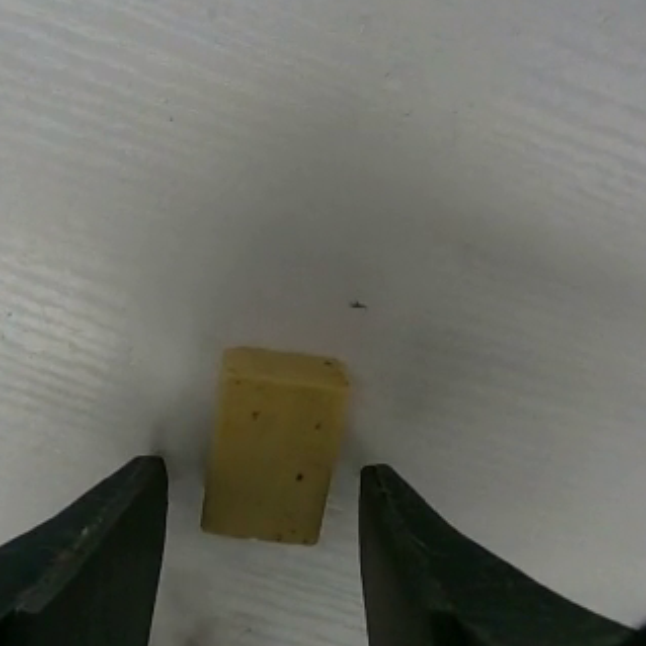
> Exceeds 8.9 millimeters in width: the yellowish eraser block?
Yes.
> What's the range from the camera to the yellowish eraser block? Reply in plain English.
Looks like 134 millimeters.
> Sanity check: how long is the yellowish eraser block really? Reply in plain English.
Around 35 millimeters long.
